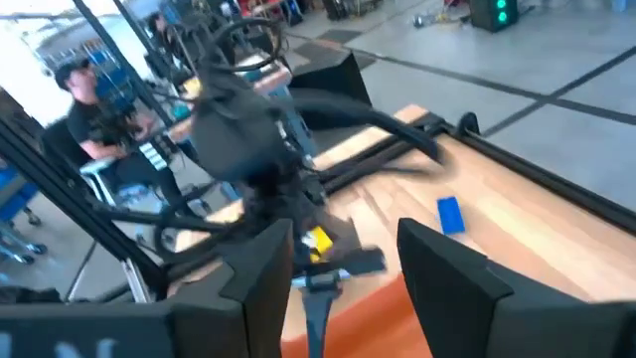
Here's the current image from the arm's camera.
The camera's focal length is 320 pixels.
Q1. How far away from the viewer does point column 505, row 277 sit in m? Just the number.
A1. 0.063

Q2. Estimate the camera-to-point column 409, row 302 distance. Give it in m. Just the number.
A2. 0.413

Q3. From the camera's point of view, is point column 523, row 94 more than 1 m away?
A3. yes

